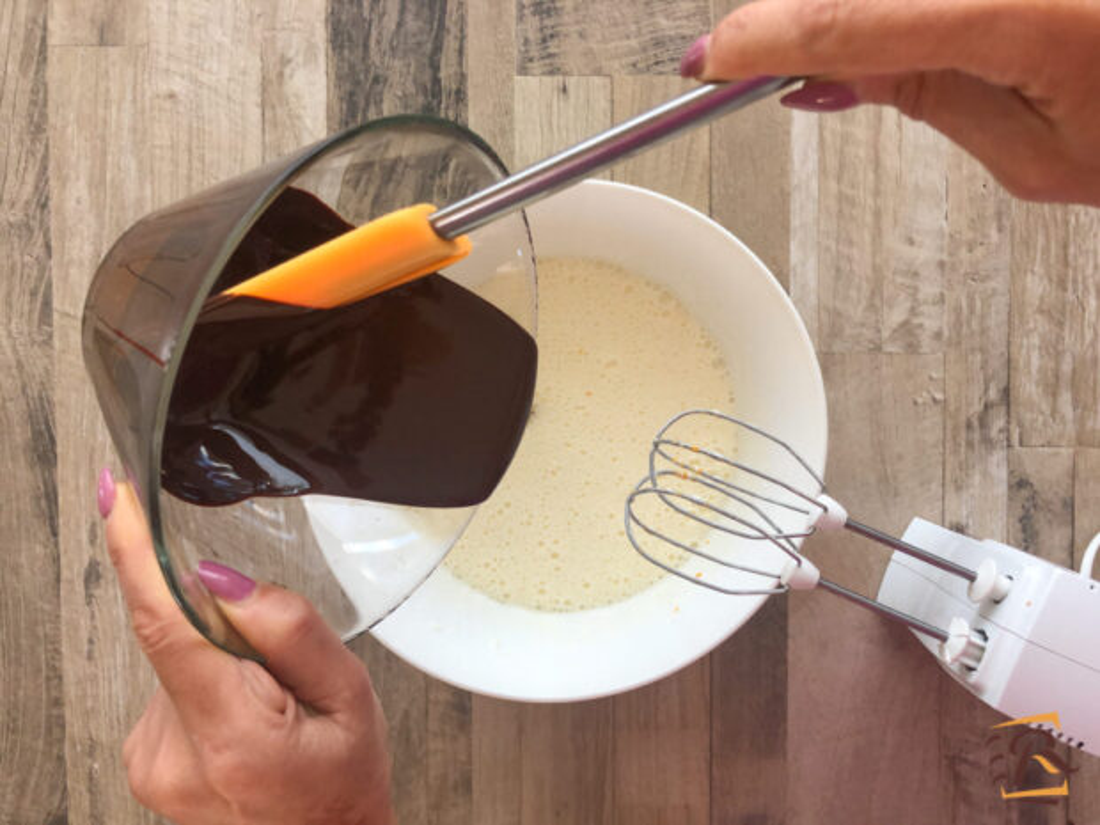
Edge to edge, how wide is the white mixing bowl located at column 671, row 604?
22.5 centimeters
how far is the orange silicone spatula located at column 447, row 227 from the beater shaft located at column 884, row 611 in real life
28.6 centimeters
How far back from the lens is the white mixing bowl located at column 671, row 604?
62.8 centimeters
